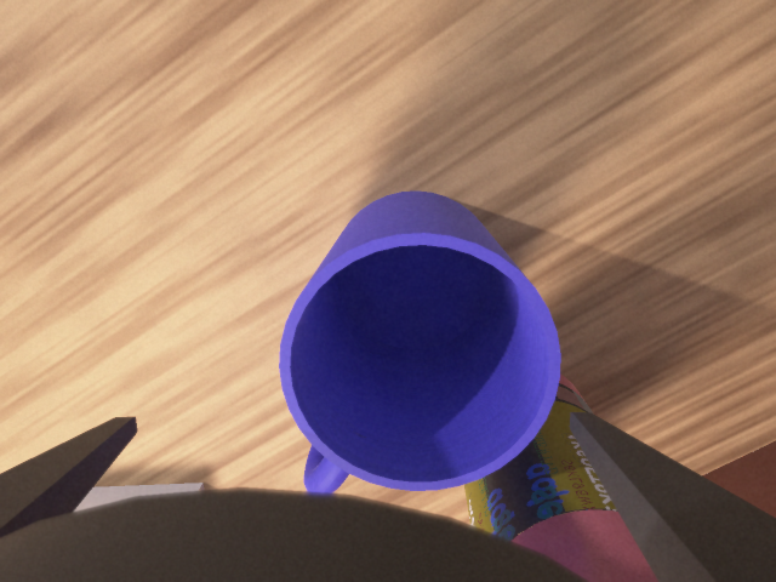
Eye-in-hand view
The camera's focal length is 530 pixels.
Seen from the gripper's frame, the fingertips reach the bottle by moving 2.3 inches right, 1.5 inches down and 0.9 inches forward.
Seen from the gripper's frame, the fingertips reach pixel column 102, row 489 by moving 5.6 inches left, 4.1 inches down and 4.9 inches forward.
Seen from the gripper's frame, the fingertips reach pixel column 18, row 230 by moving 6.3 inches left, 1.2 inches up and 4.8 inches forward.
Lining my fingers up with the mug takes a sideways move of 0.8 inches right.
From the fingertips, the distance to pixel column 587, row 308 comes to 6.0 inches.
